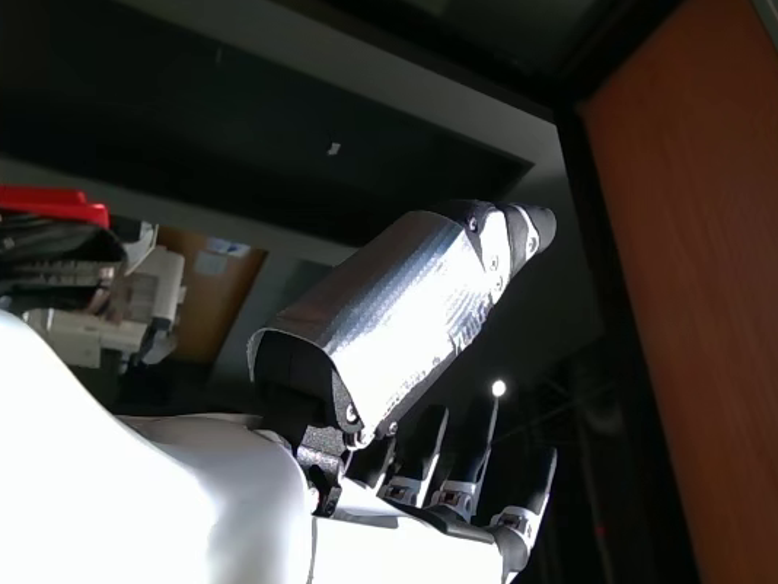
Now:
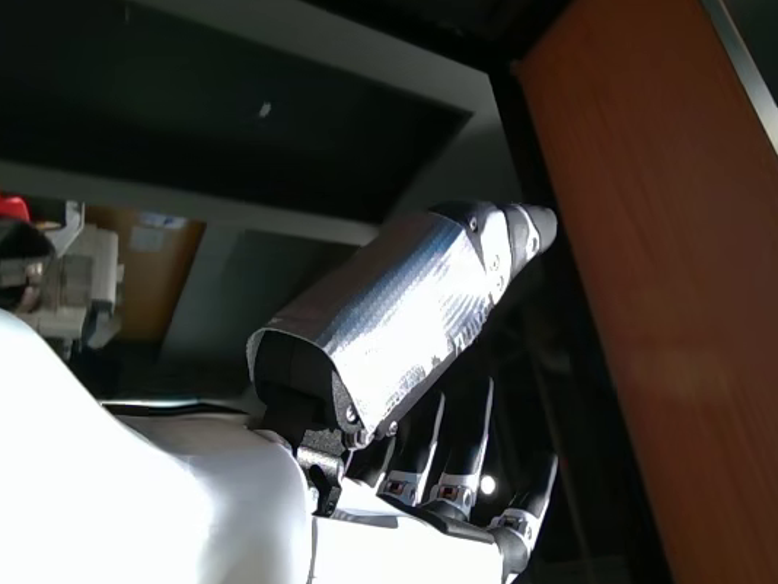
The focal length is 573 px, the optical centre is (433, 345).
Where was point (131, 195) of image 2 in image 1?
[202, 220]
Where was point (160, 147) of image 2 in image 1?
[234, 177]
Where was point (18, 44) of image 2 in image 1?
[121, 77]
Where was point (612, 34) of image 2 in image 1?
[679, 75]
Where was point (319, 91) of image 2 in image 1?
[388, 133]
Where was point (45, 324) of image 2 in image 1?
[107, 335]
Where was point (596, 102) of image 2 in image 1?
[659, 140]
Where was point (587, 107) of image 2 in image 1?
[650, 144]
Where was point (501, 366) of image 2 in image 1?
[543, 420]
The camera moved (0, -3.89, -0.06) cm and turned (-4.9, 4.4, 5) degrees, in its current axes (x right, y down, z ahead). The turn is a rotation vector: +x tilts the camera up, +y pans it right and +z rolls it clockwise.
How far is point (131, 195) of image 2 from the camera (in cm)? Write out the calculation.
Match in image 1: (202, 220)
Lens distortion: small
With the camera's turn undone = (202, 220) rotated by (4.9, -4.4, -5) degrees = (130, 186)
Parallax in y = 186 - 195 = -9 px, too small to triangulate
Depth by eye: about 268.5 cm
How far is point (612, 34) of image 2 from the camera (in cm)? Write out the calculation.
Match in image 1: (679, 75)
Lens distortion: small
With the camera's turn undone = (679, 75) rotated by (4.9, -4.4, -5) degrees = (612, 2)
Parallax in y = 2 - 34 = -32 px
Pixels from centre = 2 - 345 = -343 px
Depth = (focal length * move down - pixels from centre * move ahead) / parallax = (573 * (-3.89) - (-343) * (-0.06)) / (-32) = (-2228.97 - 20.58) / (-32) = -2249.55 / (-32) = 70.3 cm
